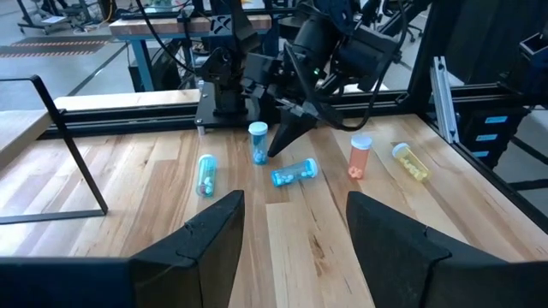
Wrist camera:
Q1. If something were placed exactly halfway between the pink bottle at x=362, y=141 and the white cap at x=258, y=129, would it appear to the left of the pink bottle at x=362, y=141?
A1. Yes

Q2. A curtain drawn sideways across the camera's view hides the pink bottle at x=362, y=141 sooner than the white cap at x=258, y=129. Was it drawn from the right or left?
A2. Right

